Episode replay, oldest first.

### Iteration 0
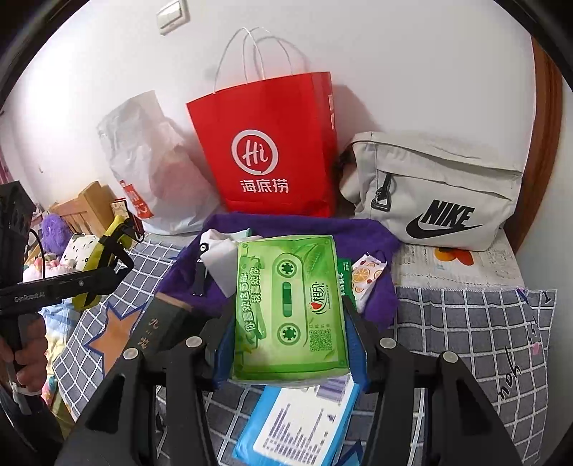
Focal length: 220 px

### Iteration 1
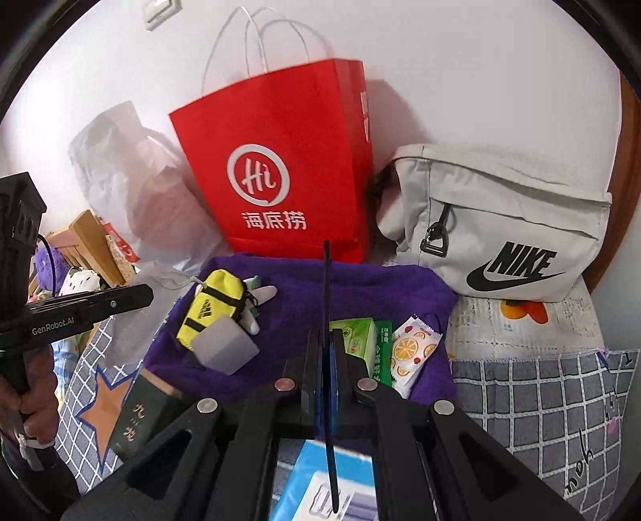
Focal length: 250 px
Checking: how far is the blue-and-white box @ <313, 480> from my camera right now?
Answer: About 134 mm
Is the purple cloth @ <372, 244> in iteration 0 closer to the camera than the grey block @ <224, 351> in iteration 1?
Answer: Nope
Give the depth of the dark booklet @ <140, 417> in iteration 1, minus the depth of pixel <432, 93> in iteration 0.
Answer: -102 mm
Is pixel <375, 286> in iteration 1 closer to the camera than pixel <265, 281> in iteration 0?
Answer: Nope
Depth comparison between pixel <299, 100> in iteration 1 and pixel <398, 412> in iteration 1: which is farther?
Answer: Pixel <299, 100> in iteration 1
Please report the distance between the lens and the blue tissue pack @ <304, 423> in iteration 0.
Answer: About 150 mm
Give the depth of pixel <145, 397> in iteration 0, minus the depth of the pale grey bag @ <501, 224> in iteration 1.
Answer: -165 mm
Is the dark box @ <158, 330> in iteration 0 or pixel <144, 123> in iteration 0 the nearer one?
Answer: The dark box @ <158, 330> in iteration 0
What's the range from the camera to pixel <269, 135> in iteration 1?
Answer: About 227 mm
